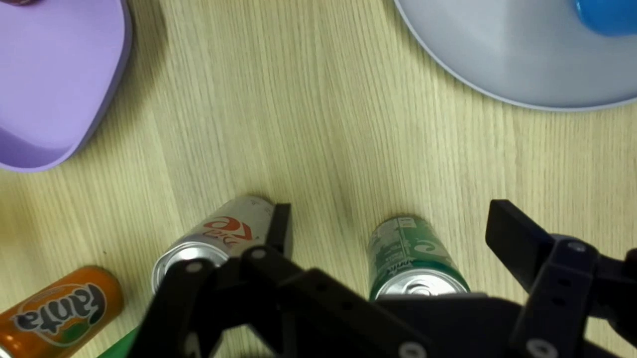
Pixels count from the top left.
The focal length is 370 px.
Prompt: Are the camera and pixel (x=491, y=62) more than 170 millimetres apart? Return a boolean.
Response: True

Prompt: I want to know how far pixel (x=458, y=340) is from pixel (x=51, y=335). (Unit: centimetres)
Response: My estimate is 29 centimetres.

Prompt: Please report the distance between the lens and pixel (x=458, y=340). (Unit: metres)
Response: That's 0.08 metres.

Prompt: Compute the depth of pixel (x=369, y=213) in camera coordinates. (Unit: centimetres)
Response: 30 centimetres from the camera.

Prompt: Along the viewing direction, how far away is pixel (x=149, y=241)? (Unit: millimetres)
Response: Depth: 321 millimetres.

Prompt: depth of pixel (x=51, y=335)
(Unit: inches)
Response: I'd estimate 10 inches.

